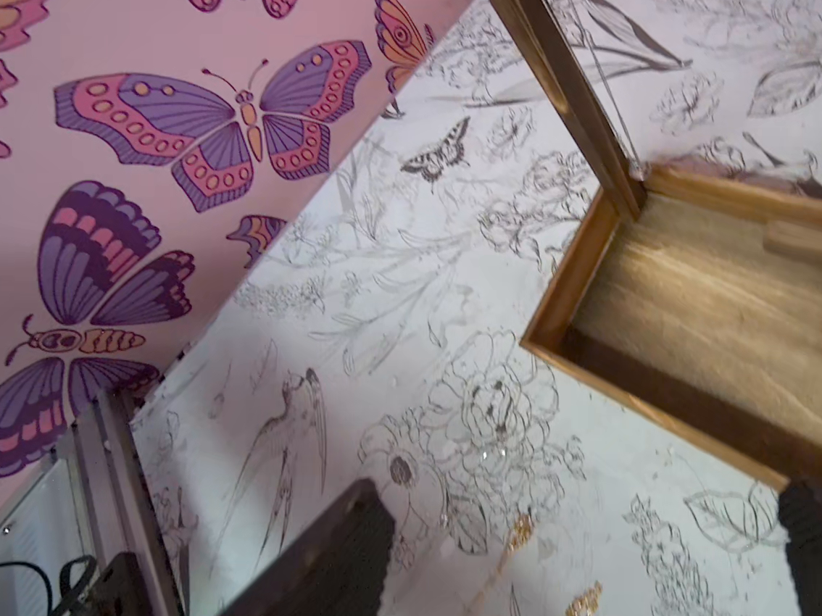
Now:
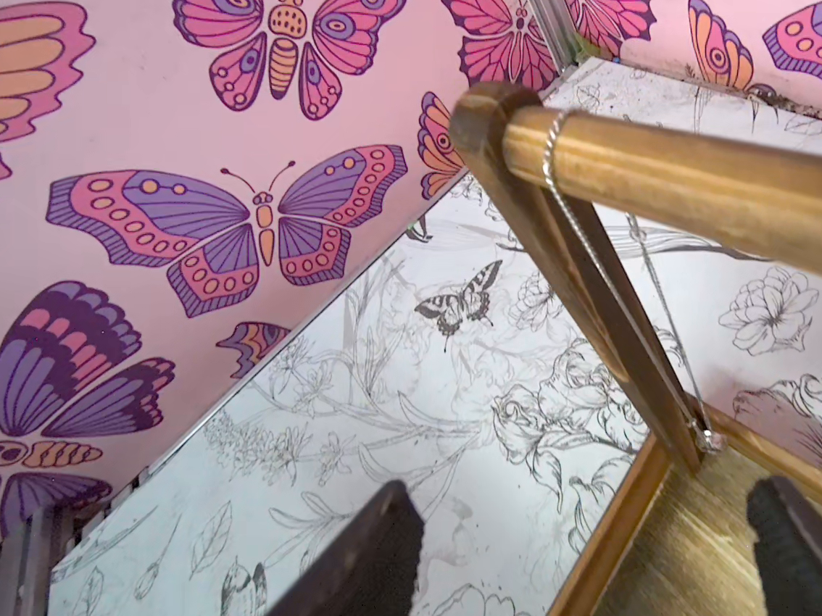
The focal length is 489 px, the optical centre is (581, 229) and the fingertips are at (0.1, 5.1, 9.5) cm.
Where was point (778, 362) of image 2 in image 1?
[695, 135]
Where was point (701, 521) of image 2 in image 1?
[642, 246]
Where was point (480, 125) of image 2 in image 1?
out of view
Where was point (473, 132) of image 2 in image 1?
out of view
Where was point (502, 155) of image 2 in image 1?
out of view
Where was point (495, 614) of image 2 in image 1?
[500, 343]
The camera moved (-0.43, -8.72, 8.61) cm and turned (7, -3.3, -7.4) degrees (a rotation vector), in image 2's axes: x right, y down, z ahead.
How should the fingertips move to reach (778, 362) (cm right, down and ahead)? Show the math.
Match in image 1: (695, 135)
Lens distortion: small, but non-square pixels can throw off triangulation
Depth by eye ≈ 30.7 cm
Right of the camera ≈ 12.4 cm
Down from the camera ≈ 7.8 cm
From the fingertips = (right, down, depth) - fingertips = (12.4, 7.8, 30.7) - (0.1, 5.1, 9.5) = (12.3, 2.7, 21.2) cm
Between the fingers? no
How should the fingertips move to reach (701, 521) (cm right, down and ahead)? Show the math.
Match in image 1: (642, 246)
Lens distortion: small, but non-square pixels can throw off triangulation
Depth by eye ≈ 26.9 cm
Right of the camera ≈ 6.6 cm
Down from the camera ≈ 15.0 cm
From the fingertips = (right, down, depth) - fingertips = (6.6, 15.0, 26.9) - (0.1, 5.1, 9.5) = (6.5, 9.9, 17.4) cm
Between the fingers? no
